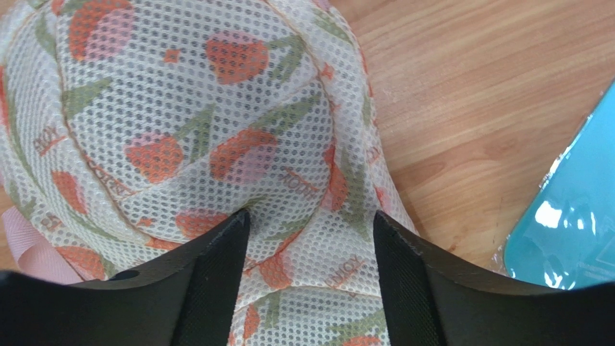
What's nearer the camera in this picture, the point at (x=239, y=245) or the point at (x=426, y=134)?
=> Pretty sure it's the point at (x=239, y=245).
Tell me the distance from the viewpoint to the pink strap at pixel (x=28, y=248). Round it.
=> It's about 7in away.
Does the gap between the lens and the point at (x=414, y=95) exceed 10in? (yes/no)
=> No.
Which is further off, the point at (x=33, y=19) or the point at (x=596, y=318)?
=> The point at (x=33, y=19).
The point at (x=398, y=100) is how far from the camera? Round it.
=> It's 6in away.
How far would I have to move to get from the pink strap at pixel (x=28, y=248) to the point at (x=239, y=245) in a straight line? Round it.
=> approx 5in
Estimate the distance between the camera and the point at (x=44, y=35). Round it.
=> Roughly 5in from the viewpoint.
